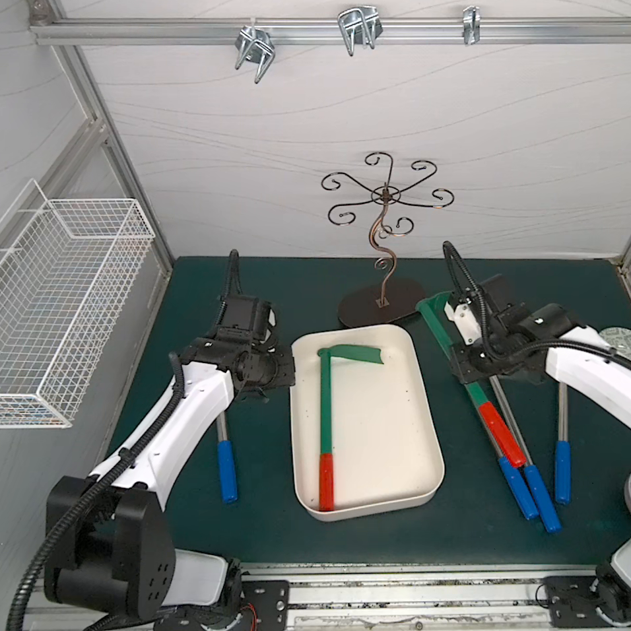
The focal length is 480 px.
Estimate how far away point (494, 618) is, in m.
0.743
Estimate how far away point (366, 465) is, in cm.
89.5
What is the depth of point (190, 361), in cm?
58.3
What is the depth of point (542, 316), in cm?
61.9
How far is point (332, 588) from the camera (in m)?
0.782
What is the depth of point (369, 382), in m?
1.016
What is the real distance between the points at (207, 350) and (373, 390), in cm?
46.4
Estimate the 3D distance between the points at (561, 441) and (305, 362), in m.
0.529
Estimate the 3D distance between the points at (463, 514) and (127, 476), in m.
0.581
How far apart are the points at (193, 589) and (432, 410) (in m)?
0.470
